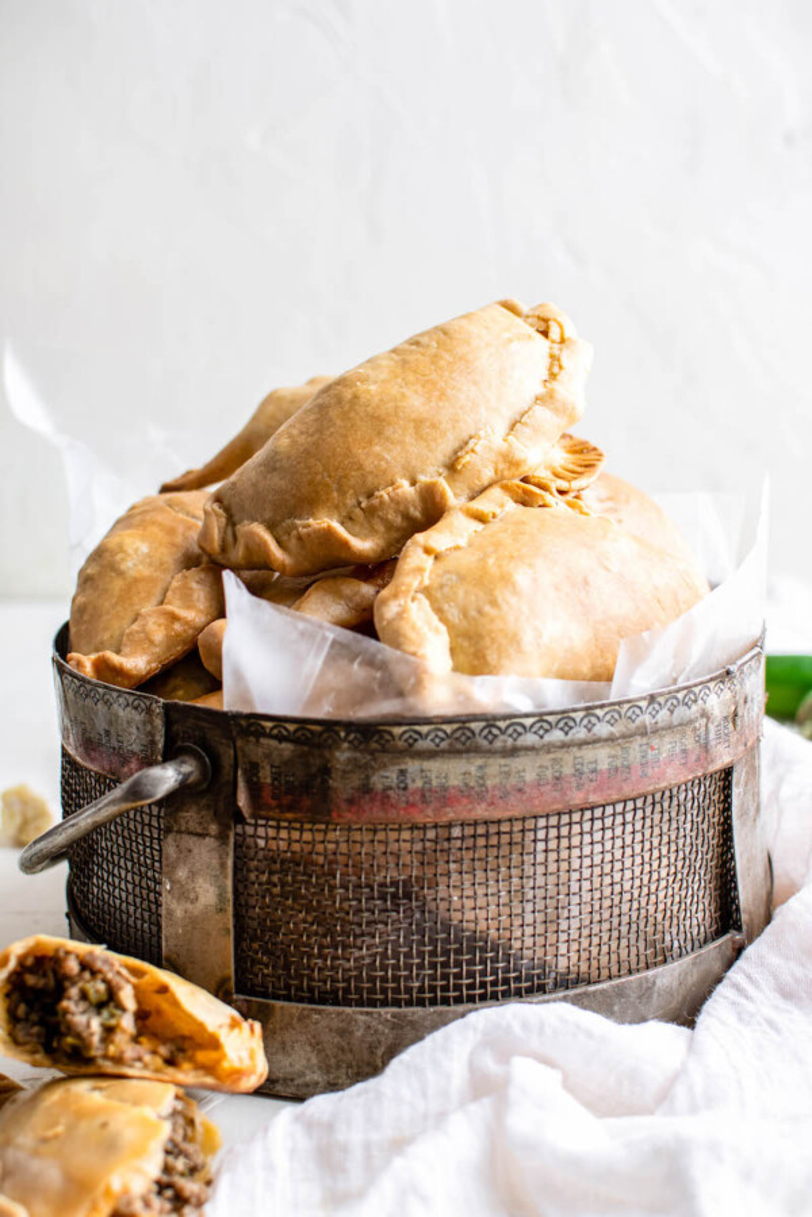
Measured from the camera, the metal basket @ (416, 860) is 68.1 cm away.
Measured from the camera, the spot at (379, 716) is 67.2 cm away.
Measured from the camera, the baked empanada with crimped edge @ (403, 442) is 71.2 cm away.
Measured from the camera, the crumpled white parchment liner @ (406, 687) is 66.5 cm away.
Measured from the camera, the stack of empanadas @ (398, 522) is 71.0 cm away.
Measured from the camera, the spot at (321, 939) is 69.2 cm away.
